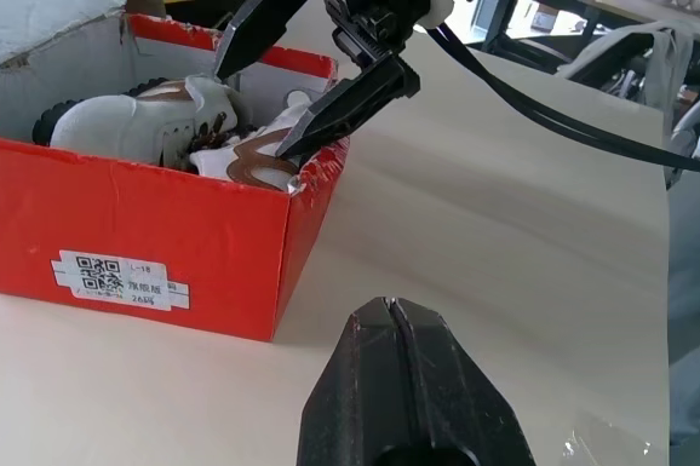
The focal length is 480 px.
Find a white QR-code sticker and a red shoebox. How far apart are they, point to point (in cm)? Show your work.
White QR-code sticker: pixel (96, 277), depth ≈ 21.9 cm
Red shoebox: pixel (68, 229), depth ≈ 20.0 cm
Gap across the image ≈ 2.0 cm
Depth gap = 21.9 - 20.0 = 1.9 cm
Straight-line distance = √(gap across the image² + depth gap²) = √(2.0² + 1.9²) = 2.8 cm
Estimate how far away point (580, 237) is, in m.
0.37
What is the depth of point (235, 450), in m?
0.19
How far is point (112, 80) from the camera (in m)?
0.30
